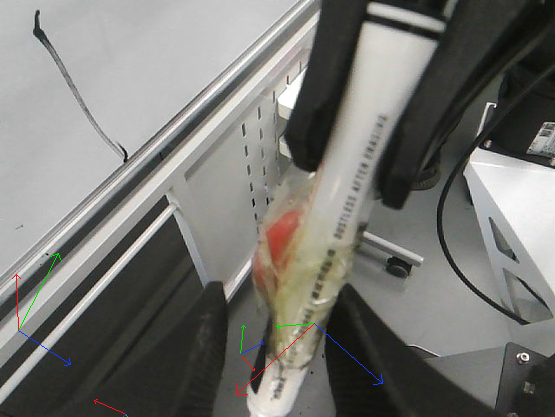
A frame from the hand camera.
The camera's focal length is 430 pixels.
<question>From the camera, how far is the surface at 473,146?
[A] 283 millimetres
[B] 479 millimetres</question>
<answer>[B] 479 millimetres</answer>
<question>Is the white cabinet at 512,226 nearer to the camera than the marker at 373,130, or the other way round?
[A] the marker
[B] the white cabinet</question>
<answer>[A] the marker</answer>
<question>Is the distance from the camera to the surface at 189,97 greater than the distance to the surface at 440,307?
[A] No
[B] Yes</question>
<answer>[A] No</answer>
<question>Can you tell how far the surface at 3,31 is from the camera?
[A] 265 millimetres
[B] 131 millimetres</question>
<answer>[A] 265 millimetres</answer>
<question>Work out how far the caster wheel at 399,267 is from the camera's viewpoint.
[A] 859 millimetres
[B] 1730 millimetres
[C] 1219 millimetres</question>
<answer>[C] 1219 millimetres</answer>
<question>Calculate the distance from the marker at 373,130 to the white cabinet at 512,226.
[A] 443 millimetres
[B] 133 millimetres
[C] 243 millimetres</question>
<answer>[A] 443 millimetres</answer>
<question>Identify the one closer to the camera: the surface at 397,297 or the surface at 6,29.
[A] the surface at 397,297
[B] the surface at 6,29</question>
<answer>[B] the surface at 6,29</answer>
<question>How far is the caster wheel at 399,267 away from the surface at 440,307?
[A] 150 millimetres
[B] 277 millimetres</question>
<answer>[A] 150 millimetres</answer>
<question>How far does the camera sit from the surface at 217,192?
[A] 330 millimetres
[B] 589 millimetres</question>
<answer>[B] 589 millimetres</answer>
